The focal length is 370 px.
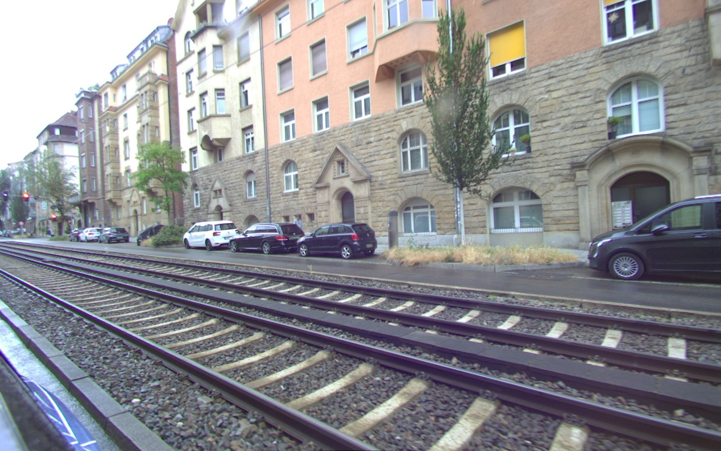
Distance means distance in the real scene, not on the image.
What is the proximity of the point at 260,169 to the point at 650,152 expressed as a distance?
849 inches

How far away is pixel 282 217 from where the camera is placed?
24.7m

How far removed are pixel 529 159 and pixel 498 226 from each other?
298 centimetres

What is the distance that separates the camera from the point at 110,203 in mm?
45801

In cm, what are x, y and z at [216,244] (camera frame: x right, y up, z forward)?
(-789, -110, 2133)

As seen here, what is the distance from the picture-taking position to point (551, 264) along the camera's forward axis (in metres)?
10.9

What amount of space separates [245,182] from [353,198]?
10.8 meters

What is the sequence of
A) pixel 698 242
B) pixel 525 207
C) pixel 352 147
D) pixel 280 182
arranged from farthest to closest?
1. pixel 280 182
2. pixel 352 147
3. pixel 525 207
4. pixel 698 242

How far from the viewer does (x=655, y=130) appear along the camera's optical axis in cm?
1236

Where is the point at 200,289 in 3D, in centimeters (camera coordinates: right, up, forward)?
(-349, -143, 848)

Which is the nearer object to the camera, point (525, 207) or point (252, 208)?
point (525, 207)

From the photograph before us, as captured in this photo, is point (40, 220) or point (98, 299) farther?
point (40, 220)

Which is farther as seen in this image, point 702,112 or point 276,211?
point 276,211

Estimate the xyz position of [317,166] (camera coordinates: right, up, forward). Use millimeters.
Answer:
(-2214, 3362, 22435)

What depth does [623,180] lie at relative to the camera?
13.1 m

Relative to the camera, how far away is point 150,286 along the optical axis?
9.64 metres

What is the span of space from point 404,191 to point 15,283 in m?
14.8

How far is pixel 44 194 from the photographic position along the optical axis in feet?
159

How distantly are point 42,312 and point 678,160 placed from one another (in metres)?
17.0

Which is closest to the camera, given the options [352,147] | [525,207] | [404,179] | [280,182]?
[525,207]

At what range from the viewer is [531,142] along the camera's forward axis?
14631mm

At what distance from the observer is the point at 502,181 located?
15.3m

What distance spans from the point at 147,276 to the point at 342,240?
695cm
